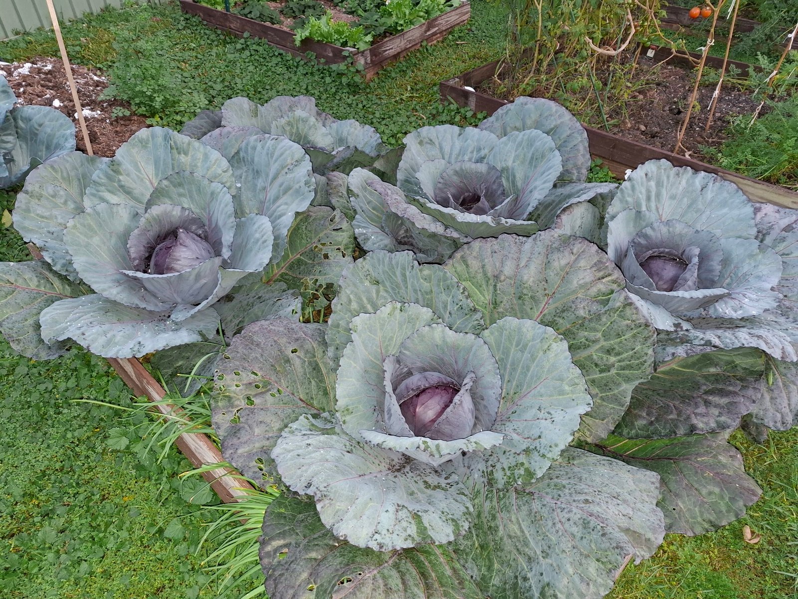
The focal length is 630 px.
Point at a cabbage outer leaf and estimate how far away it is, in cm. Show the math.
Location: (565, 308)
Edge pixels: (476, 239), (642, 380)
Apparent span = sqrt((642 - 476)**2 + (380 - 239)**2) = 218 px
True span ~ 32.0 cm
Distance = focal length * true span / apparent span = 630 * 32.0 / 218 = 92.5 cm
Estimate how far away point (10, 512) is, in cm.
120.5
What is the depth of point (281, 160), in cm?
110.0
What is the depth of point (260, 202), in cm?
113.5
